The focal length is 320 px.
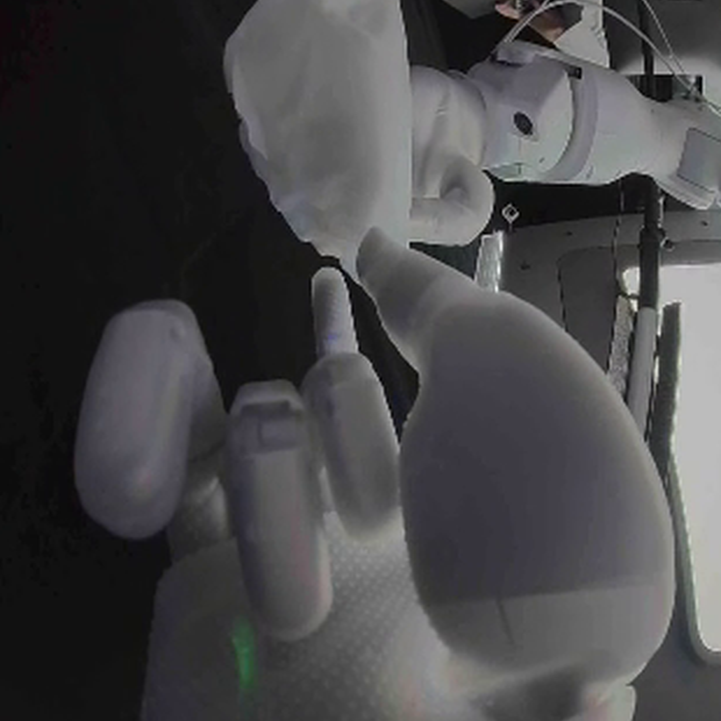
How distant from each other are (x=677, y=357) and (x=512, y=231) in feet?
9.10

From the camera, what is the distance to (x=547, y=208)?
2427 millimetres

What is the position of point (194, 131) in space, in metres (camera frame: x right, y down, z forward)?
(-0.368, -0.380, 0.560)

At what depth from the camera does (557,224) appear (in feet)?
7.87

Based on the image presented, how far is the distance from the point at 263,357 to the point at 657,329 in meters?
0.86

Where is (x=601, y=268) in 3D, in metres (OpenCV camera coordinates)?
(1.748, -0.547, 1.823)

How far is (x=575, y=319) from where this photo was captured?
172.7 cm

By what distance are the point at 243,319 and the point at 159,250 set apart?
23.4 cm

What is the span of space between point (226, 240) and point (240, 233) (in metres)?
0.04

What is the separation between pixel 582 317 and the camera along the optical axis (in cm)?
170.3

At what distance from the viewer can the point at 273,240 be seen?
2.577ft

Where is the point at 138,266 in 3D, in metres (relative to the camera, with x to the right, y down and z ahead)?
(-0.413, -0.133, 0.497)

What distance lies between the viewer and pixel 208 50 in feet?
1.79

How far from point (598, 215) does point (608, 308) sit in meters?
1.08

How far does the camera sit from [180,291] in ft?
1.89

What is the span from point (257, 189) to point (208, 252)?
0.631 ft

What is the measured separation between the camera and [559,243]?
2.25 meters

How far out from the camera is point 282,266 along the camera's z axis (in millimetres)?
817
